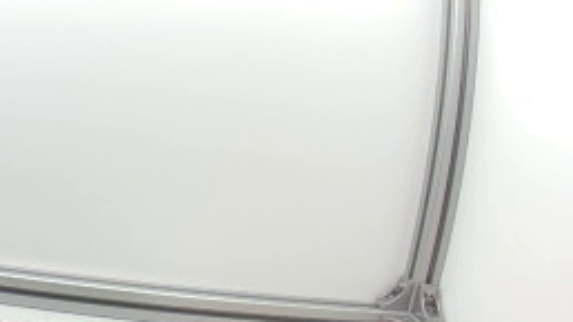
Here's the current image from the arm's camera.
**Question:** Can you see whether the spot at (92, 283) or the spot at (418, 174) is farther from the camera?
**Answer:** spot at (418, 174)

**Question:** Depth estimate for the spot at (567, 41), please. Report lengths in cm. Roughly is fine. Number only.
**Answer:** 47

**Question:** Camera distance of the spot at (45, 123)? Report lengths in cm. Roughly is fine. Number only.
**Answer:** 56

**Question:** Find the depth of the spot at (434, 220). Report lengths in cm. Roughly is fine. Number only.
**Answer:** 66

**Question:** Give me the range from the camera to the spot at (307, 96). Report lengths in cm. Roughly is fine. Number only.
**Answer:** 64

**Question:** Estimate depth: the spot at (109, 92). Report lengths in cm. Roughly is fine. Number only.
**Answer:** 58

